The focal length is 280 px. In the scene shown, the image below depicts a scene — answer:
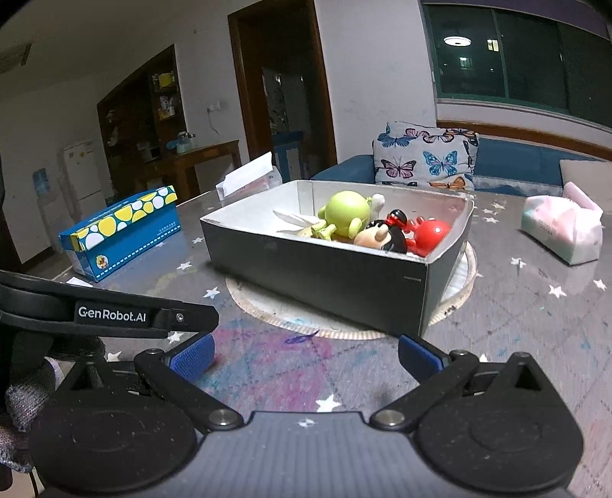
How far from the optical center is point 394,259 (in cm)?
18.8

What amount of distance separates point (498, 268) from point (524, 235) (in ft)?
0.42

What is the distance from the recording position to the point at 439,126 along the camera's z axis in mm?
1754

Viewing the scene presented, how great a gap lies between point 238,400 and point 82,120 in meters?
5.04

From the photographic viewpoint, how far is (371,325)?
0.23 m

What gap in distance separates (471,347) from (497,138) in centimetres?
211.7

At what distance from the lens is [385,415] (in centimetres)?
5.7

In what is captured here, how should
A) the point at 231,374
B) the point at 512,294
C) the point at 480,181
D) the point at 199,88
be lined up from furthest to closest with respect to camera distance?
the point at 199,88, the point at 480,181, the point at 512,294, the point at 231,374

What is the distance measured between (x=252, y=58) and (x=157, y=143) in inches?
83.06

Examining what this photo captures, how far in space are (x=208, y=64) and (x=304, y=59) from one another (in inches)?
52.54

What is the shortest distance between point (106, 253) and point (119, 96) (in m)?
4.37

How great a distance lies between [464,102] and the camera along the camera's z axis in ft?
5.87

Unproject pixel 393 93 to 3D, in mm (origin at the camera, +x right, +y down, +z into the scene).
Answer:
(624, -1225, 1691)

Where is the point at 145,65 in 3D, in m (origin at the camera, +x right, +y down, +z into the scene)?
(-1.975, -2.460, 2.428)

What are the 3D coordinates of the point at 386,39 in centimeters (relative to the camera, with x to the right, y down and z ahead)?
(56.8, -160.0, 147.8)

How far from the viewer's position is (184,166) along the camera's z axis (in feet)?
6.63

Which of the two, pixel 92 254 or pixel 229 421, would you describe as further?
pixel 92 254

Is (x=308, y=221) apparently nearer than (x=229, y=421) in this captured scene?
No

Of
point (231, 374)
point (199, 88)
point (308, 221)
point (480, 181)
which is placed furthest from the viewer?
point (199, 88)

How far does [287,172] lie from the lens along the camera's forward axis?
3347 mm

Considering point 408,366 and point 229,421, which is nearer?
point 229,421

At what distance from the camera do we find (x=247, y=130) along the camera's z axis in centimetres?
238.0

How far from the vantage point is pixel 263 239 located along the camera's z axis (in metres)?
0.27
